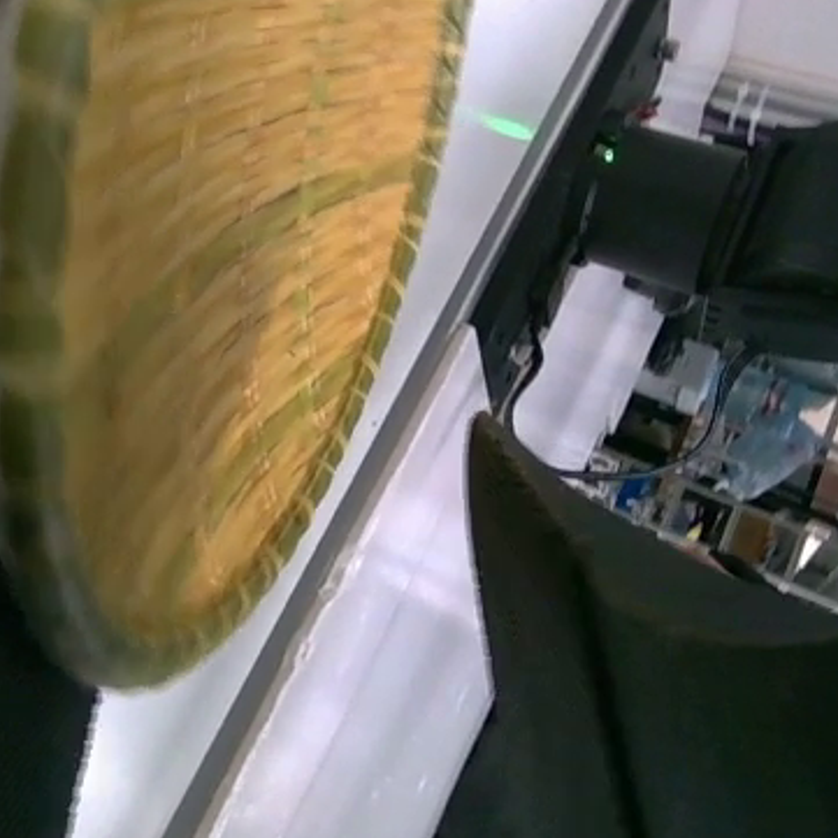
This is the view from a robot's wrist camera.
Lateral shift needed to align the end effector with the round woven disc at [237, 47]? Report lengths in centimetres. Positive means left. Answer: +1.0
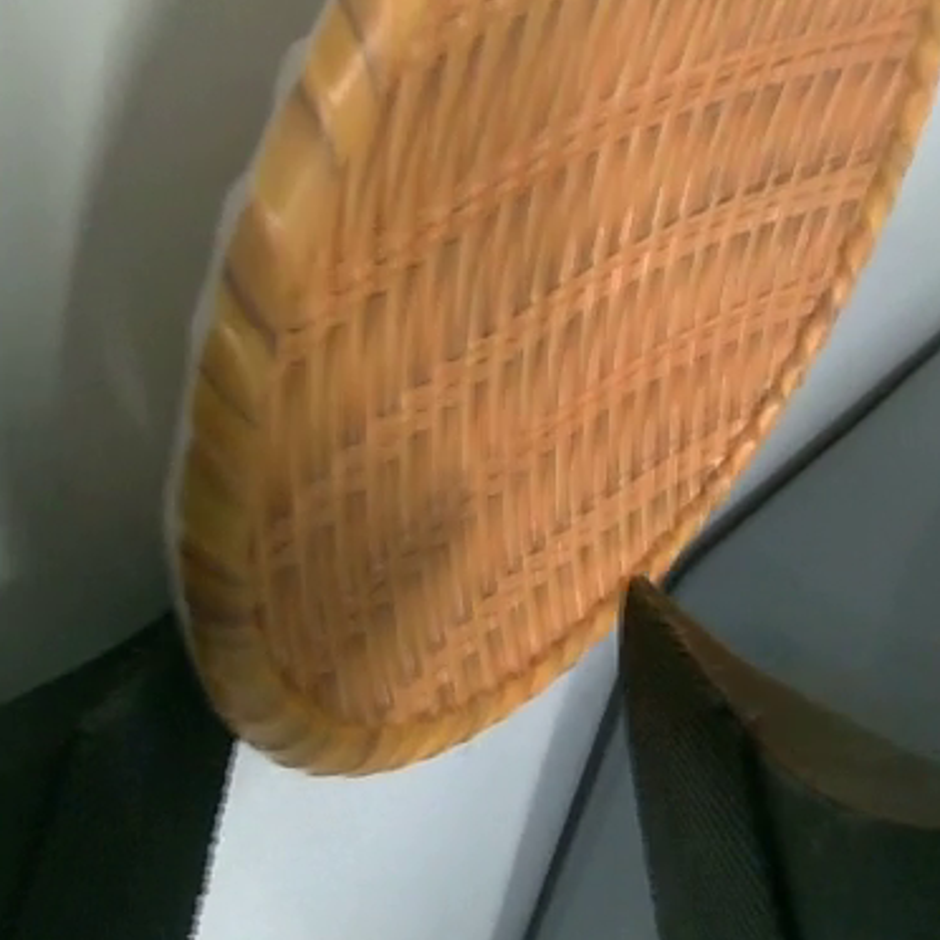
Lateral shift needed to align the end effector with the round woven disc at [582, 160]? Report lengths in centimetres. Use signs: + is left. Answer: -2.2
